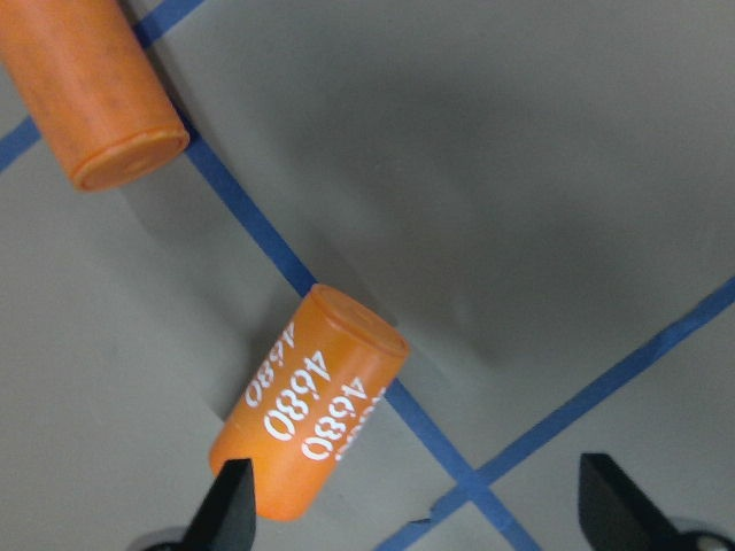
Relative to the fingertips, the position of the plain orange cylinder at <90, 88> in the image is higher.
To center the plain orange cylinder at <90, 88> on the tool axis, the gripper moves 108 millimeters to the left and 119 millimeters up.
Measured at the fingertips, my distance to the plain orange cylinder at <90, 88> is 164 millimeters.
